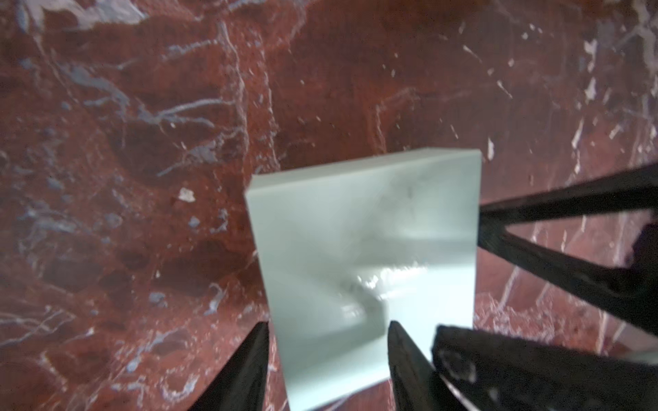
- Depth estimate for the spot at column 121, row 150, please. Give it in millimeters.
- ~91 mm
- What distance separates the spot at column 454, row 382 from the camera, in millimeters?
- ~62 mm
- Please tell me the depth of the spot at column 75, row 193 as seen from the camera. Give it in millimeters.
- ~90 mm
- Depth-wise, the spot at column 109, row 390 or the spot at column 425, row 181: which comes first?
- The spot at column 425, row 181
